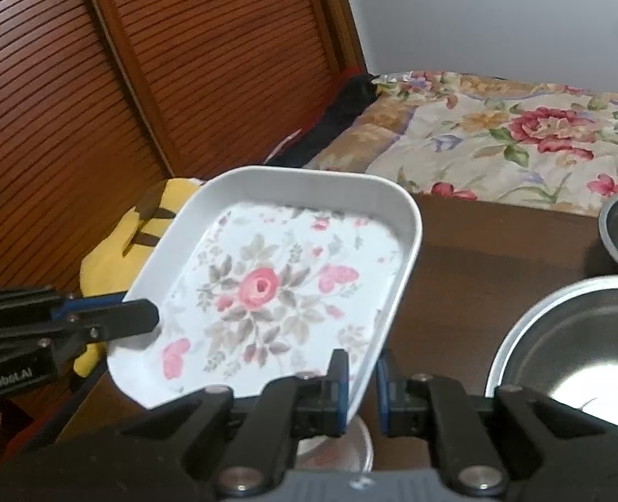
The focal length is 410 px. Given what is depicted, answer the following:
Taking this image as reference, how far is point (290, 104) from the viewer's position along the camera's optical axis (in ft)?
3.791

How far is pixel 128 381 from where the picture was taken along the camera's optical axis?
17.5 cm

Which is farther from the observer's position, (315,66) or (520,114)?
(315,66)

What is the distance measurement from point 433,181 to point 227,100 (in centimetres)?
54.6

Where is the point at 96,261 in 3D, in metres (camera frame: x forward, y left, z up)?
(0.713, 0.412, -0.016)

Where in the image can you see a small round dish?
[339, 450]

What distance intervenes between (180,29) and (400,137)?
642mm

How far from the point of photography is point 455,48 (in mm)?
1825

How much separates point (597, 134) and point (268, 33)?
92.6cm

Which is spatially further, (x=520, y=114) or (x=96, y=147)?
(x=520, y=114)

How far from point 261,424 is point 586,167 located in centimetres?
94.1

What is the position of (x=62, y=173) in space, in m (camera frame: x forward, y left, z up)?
(0.711, 0.503, 0.158)

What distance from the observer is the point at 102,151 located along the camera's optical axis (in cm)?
77.3

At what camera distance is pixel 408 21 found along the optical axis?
1.866m

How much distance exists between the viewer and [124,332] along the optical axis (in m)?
0.181

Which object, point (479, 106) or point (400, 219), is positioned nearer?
point (400, 219)

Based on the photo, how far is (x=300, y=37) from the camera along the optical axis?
1.119 m

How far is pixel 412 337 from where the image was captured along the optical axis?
0.291 meters
